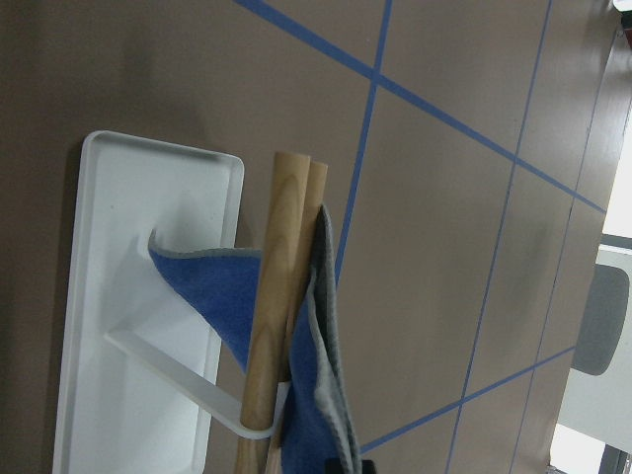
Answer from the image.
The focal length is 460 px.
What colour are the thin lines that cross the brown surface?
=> The lines are blue.
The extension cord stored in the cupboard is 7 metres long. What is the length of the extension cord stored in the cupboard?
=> 7 metres
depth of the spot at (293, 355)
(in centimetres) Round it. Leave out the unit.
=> 19
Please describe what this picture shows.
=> The picture shows two wooden rods and a piece of blue cloth at a white tray-like holder, against a brown surface crossed by blue lines.
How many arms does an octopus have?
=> An octopus has eight arms.
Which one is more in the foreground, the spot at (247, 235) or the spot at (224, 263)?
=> spot at (224, 263)
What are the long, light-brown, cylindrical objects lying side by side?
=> Wooden dowels
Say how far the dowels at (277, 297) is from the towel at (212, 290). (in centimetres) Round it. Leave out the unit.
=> 7
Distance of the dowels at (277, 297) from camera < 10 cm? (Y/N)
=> N
